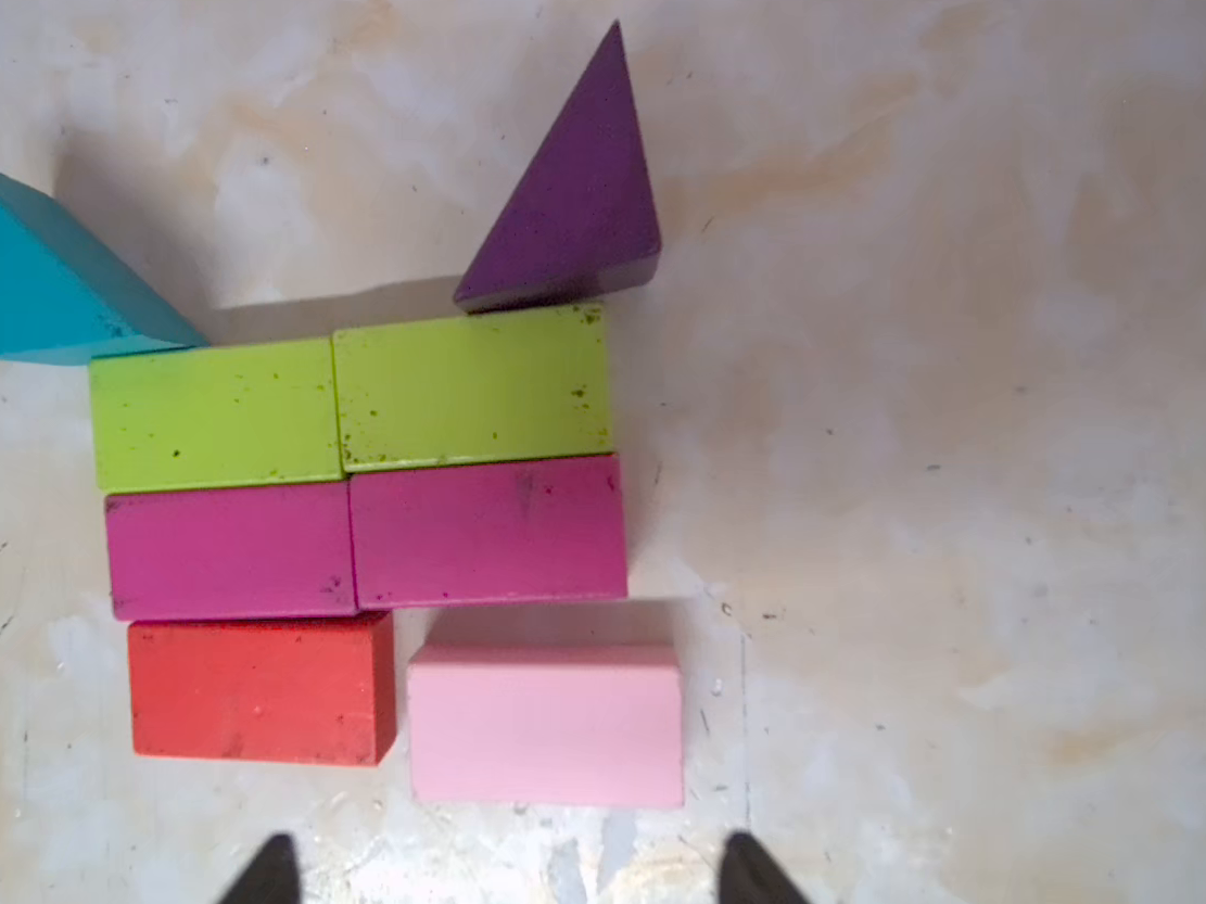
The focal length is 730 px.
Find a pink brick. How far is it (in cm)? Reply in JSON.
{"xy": [530, 725], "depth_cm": 16.0}
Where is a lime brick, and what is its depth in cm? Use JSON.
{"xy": [465, 390], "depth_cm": 15.8}
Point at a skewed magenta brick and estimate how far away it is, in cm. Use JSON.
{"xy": [472, 535], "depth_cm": 16.0}
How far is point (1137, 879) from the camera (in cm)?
15.6
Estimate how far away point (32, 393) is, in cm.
19.0
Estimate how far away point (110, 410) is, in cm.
17.1
